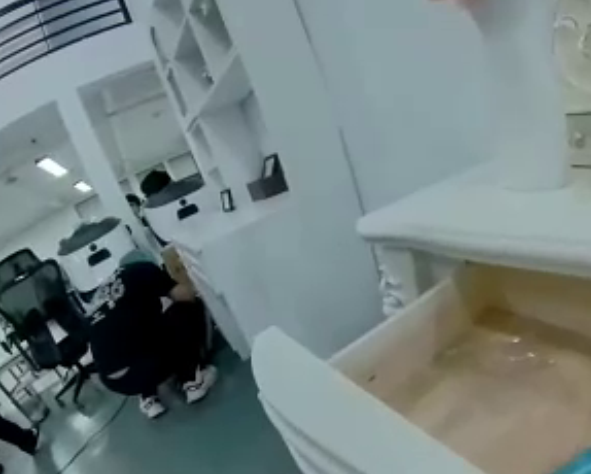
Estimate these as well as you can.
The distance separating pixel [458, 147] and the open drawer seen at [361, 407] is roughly 0.7 m.
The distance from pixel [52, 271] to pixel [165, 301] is 1.1 m.
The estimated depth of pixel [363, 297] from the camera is 1.2 m.
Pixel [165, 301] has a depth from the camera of 1.4 m.
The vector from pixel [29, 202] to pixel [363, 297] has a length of 5.7 m.
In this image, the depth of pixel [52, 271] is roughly 1.8 m.
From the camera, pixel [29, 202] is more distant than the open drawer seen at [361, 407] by 4.2 m.
